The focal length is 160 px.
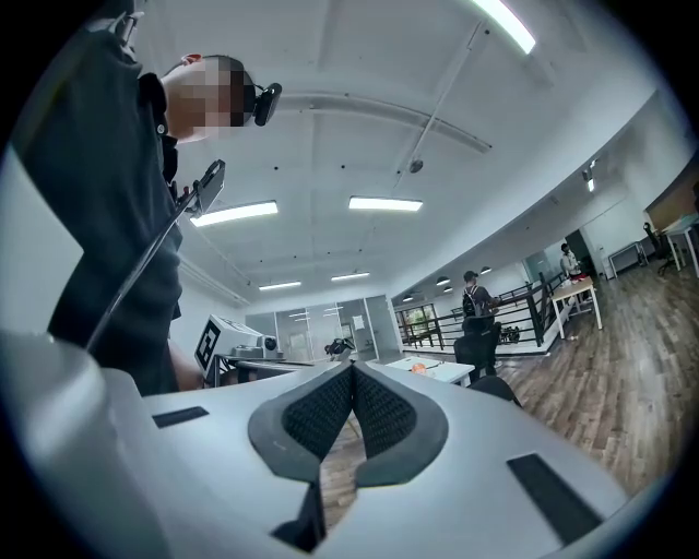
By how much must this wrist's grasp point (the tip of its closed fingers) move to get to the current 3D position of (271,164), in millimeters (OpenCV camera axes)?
(-1129, -1690, 1825)

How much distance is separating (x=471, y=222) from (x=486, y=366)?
2.639 meters

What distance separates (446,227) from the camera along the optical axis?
328.7 cm

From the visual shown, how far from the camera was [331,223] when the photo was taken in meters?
3.480

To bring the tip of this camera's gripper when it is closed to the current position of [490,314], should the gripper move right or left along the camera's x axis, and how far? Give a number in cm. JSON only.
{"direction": "right", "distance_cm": 106.2}

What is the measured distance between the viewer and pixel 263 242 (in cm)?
356.6

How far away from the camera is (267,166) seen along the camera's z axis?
1946 millimetres

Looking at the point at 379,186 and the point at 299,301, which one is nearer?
the point at 379,186

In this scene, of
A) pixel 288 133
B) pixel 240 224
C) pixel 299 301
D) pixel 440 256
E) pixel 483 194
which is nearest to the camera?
pixel 288 133

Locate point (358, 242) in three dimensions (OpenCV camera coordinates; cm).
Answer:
(20.8, -98.5, 442.0)

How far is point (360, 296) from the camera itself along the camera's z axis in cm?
556.2

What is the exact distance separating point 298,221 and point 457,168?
325.8 cm

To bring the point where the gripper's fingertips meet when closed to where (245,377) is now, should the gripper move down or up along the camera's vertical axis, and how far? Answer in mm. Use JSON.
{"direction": "down", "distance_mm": 67}

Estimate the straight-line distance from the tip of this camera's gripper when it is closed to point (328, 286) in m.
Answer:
5.433

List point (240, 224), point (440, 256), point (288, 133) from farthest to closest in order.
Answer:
point (440, 256) → point (240, 224) → point (288, 133)

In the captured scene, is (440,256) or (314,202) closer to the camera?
(314,202)

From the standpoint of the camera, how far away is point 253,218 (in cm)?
282.2

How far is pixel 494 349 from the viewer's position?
3.685 ft

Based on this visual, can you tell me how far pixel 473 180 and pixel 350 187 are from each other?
228.0 centimetres

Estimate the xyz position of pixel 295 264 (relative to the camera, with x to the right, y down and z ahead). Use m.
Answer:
(-1.709, -0.436, 4.885)

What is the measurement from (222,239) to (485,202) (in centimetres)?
529.5

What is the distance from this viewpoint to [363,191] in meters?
2.813

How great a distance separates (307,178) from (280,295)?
3924 mm

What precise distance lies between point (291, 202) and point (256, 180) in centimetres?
73.0

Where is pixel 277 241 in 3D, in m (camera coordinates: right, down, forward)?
(-1.740, -0.884, 3.674)

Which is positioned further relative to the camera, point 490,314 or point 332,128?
point 332,128

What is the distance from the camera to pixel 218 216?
5.327 ft
